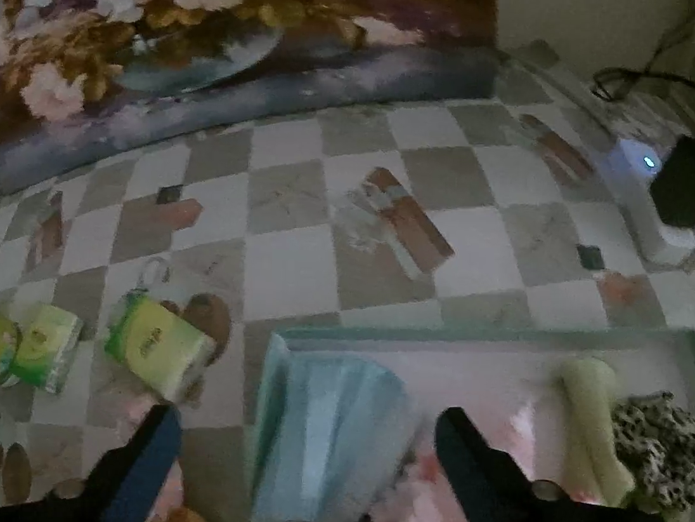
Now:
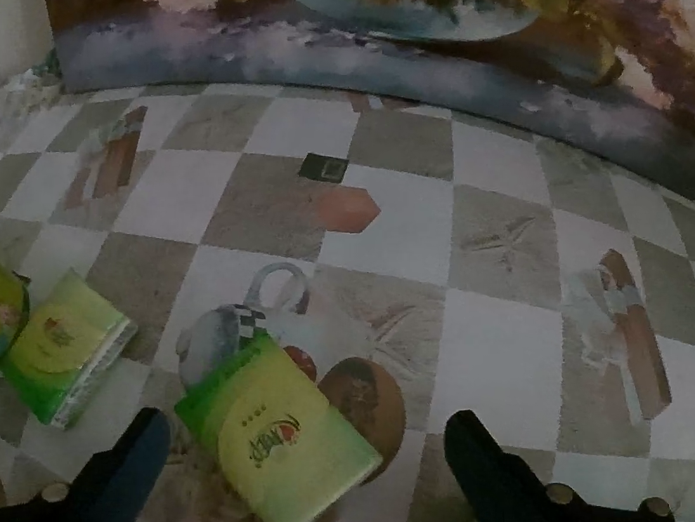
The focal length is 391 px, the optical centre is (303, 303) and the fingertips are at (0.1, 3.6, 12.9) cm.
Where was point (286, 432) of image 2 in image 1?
[155, 336]
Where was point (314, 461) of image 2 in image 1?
[171, 346]
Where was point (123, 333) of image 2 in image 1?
[75, 325]
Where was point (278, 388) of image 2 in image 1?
[149, 318]
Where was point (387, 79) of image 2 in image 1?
[204, 117]
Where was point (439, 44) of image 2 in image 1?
[226, 80]
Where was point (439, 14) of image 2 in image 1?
[218, 60]
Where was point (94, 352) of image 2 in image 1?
[62, 339]
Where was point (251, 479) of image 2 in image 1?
[143, 366]
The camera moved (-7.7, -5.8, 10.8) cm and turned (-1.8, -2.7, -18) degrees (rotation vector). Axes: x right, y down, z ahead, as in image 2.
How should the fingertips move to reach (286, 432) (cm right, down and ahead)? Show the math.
Match in image 1: (155, 336)
Lens distortion: small
Corrected for the turn = (155, 336) rotated by (1.8, 2.7, 18) degrees = (174, 280)
Shift in y = 280 − 432 = -152 px
Pixels from centre = 280 − 303 = -23 px
Depth = (focal length × move down − pixels from centre × move ahead) ÷ shift = (391 × (-5.8) − (-23) × 10.8) ÷ (-152) = (-2267.8 − (-248.4)) ÷ (-152) = -2019.4 ÷ (-152) = 13.3 cm
Right of the camera ≈ -0.6 cm
Down from the camera ≈ 4.6 cm
Offset = (right, down, depth) − fingertips = (-0.6, 4.6, 13.3) − (0.1, 3.6, 12.9) = (-0.7, 1.0, 0.4) cm
Between the fingers? yes
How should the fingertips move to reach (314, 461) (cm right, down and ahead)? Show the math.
Match in image 1: (171, 346)
Lens distortion: small
Corrected for the turn = (171, 346) rotated by (1.8, 2.7, 18) degrees = (186, 294)
Shift in y = 294 − 461 = -167 px
Pixels from centre = 294 − 303 = -9 px
Depth = (focal length × move down − pixels from centre × move ahead) ÷ shift = (391 × (-5.8) − (-9) × 10.8) ÷ (-167) = (-2267.8 − (-97.2)) ÷ (-167) = -2170.6 ÷ (-167) = 13.0 cm
Right of the camera ≈ 0.4 cm
Down from the camera ≈ 5.6 cm
Offset = (right, down, depth) − fingertips = (0.4, 5.6, 13.0) − (0.1, 3.6, 12.9) = (0.3, 2.0, 0.1) cm
Between the fingers? no
